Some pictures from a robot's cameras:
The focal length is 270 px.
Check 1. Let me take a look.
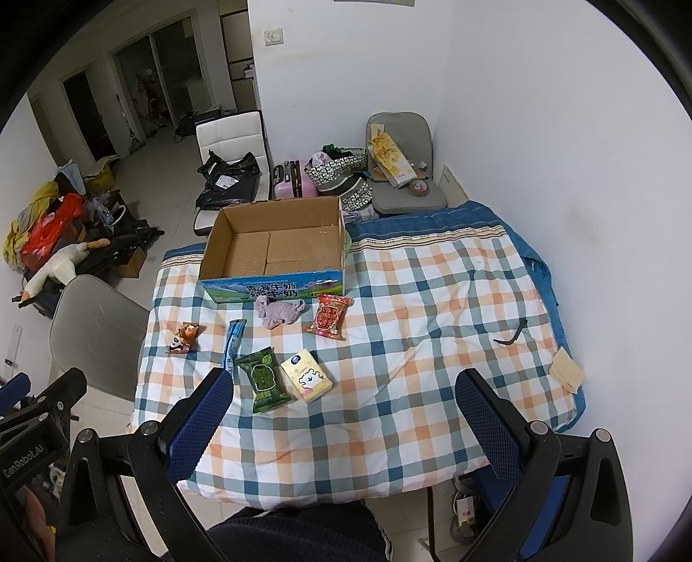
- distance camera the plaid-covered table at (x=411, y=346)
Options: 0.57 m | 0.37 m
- 0.57 m
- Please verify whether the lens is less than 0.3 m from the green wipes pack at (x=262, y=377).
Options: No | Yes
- No
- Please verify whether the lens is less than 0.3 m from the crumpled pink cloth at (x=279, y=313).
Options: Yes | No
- No
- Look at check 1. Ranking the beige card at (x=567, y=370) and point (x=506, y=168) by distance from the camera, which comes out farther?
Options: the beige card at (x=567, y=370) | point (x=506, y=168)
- point (x=506, y=168)
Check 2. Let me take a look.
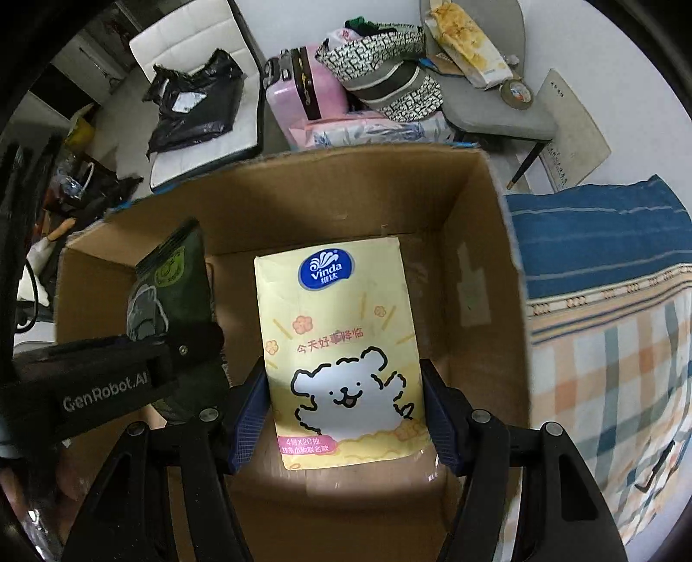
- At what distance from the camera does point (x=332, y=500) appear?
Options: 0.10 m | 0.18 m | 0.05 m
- 0.18 m
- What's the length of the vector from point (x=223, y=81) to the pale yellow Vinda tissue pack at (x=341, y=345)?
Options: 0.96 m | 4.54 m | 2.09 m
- 0.96 m
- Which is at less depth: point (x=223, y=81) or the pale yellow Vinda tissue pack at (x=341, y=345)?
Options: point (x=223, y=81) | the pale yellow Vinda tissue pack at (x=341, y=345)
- the pale yellow Vinda tissue pack at (x=341, y=345)
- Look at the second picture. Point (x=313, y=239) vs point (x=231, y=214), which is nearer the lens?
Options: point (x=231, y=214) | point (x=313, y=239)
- point (x=231, y=214)
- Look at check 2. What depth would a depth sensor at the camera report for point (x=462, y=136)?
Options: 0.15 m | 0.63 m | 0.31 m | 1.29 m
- 0.63 m
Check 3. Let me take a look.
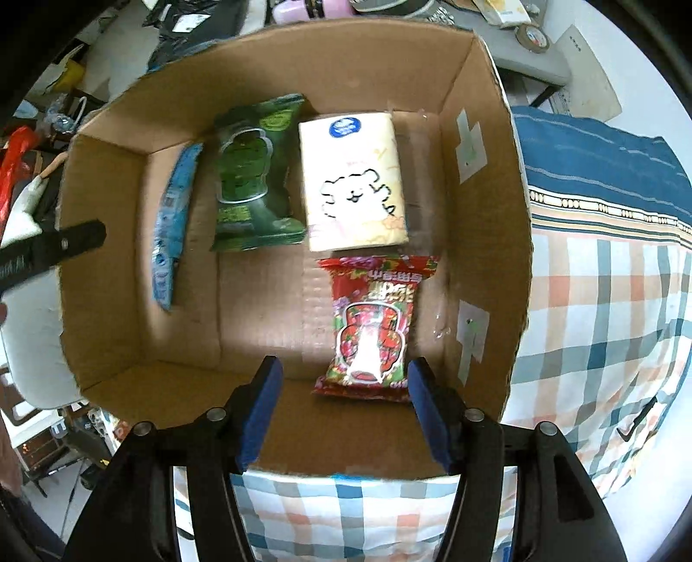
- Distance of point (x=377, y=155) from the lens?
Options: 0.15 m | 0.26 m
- 0.15 m
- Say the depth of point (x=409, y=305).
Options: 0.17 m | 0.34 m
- 0.17 m
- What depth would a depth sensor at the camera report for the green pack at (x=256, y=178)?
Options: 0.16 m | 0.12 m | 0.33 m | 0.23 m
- 0.16 m
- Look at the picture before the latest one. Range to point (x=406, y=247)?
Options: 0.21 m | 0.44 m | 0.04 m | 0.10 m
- 0.21 m
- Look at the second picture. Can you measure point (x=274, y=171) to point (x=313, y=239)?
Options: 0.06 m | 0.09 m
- 0.09 m
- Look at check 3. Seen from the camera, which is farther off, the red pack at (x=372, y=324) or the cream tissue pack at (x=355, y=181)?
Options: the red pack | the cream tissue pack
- the red pack
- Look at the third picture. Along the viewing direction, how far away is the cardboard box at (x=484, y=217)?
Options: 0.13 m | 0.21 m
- 0.13 m
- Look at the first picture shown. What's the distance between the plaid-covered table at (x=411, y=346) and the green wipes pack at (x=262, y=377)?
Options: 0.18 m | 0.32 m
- 0.32 m
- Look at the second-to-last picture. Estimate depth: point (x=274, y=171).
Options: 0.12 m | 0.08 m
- 0.12 m
